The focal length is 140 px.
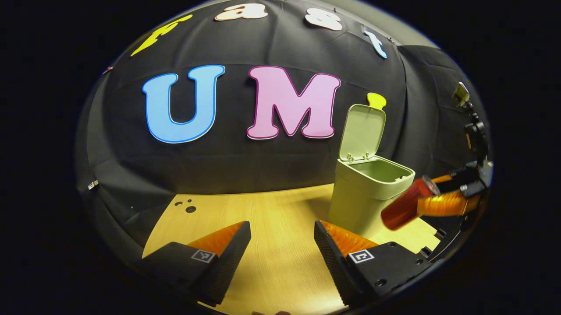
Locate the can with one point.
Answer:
(405, 203)

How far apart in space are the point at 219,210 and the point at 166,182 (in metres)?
0.299

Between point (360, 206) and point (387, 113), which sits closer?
point (360, 206)

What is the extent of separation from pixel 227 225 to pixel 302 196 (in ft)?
1.186

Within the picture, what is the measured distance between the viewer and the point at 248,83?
366mm

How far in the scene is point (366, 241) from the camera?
82 mm

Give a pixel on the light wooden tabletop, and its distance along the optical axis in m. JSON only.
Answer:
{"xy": [280, 218], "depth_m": 0.481}

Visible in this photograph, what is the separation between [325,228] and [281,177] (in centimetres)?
48.5

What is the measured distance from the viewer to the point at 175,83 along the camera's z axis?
0.928 feet

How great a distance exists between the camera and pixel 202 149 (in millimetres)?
433

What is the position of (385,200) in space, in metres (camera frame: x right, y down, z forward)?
(0.238, 0.104, 0.244)

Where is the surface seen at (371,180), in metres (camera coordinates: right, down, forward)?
(0.196, 0.049, 0.255)

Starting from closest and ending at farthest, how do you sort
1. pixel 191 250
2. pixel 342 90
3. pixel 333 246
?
pixel 191 250 < pixel 333 246 < pixel 342 90

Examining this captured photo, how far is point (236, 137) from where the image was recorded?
0.444 m

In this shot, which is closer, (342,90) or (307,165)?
(342,90)

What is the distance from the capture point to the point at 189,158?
17.22 inches

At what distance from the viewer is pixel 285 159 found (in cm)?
54.9

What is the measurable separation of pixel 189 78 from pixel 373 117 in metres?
0.593

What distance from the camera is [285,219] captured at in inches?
18.85
